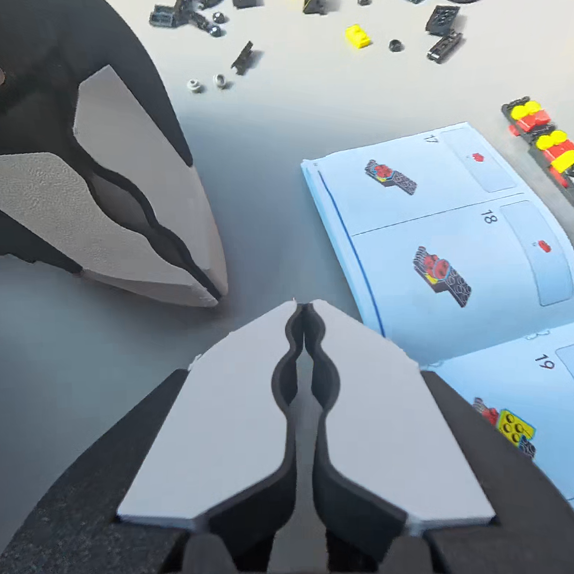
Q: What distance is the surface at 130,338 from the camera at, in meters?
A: 0.192
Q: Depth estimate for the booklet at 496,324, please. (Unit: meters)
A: 0.174
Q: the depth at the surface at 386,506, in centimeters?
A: 6.0
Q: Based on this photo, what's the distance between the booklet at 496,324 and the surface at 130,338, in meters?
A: 0.173
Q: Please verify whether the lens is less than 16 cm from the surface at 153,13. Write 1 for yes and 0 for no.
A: 0
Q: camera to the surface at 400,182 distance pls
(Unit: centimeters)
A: 20.8
